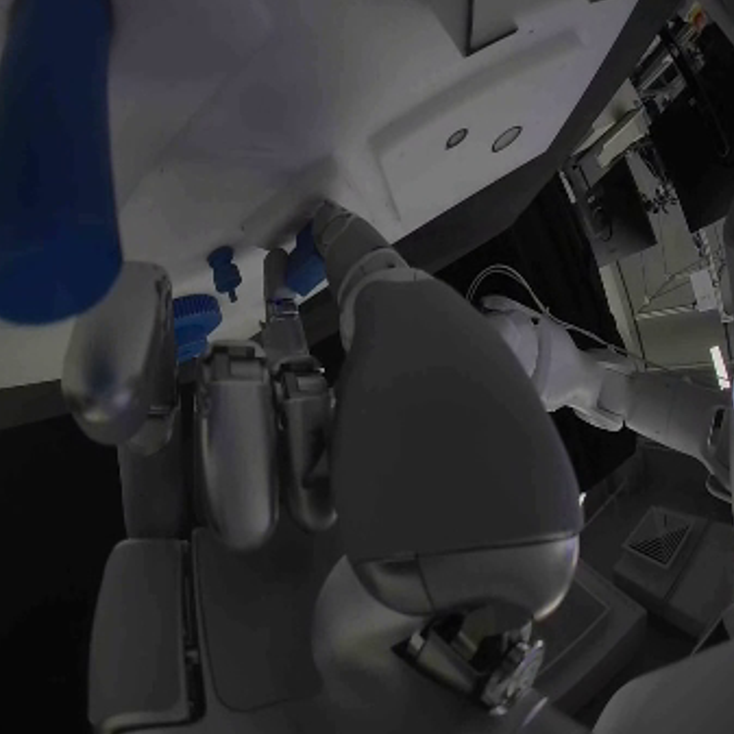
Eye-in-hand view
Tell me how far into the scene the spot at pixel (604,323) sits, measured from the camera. Looks like 1.092 m.
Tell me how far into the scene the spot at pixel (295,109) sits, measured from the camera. Looks like 0.076 m.
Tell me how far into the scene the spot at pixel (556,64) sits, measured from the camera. Looks like 0.091 m.
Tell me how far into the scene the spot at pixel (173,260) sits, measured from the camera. Looks like 0.113 m.
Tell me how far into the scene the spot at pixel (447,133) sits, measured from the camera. Looks like 0.117 m.
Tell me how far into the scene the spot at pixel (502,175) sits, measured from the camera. Looks like 0.228 m.
